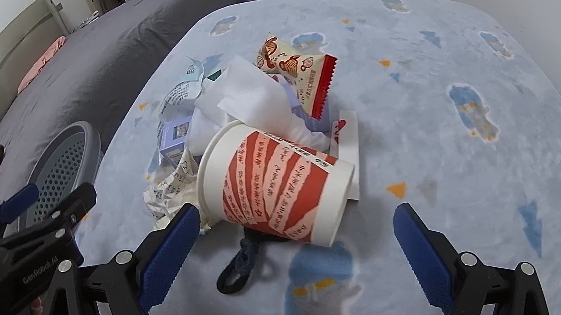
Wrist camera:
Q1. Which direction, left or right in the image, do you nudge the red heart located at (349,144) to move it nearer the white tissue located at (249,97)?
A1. Left.

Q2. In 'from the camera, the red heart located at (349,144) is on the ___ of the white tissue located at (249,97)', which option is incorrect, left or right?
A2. Left.

